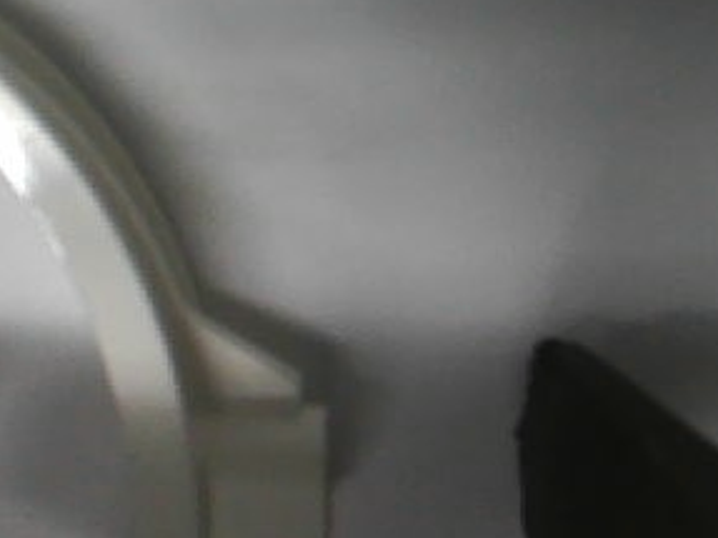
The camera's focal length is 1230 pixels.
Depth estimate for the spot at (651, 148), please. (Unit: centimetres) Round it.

13 cm

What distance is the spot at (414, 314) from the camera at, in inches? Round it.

5 in

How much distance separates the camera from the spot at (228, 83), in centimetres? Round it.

13 cm

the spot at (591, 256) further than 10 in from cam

no

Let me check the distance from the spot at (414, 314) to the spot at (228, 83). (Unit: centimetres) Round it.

3 cm

